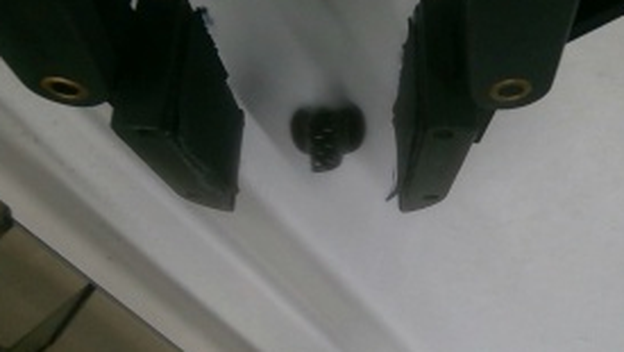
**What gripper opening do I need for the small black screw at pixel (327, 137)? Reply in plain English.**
The real width of the small black screw at pixel (327, 137) is roughly 1.7cm.

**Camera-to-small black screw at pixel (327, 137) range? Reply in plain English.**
The camera sees the small black screw at pixel (327, 137) at a depth of 11.4cm.

